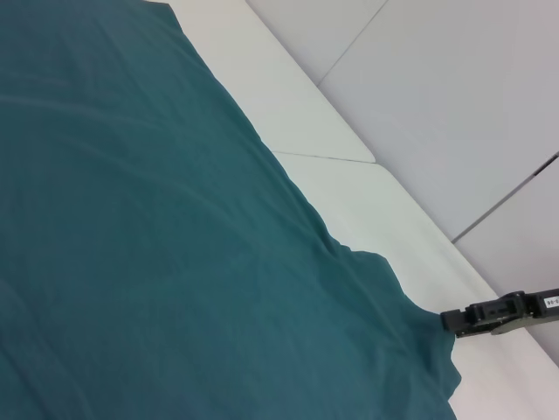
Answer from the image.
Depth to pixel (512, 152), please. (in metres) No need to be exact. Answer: 0.77 m.
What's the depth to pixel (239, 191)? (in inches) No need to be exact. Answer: 20 in.
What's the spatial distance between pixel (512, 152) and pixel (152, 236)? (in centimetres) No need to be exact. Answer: 58 cm.
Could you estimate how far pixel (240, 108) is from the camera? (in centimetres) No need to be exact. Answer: 65 cm.
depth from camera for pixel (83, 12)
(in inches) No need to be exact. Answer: 22 in.
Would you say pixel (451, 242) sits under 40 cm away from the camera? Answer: No.
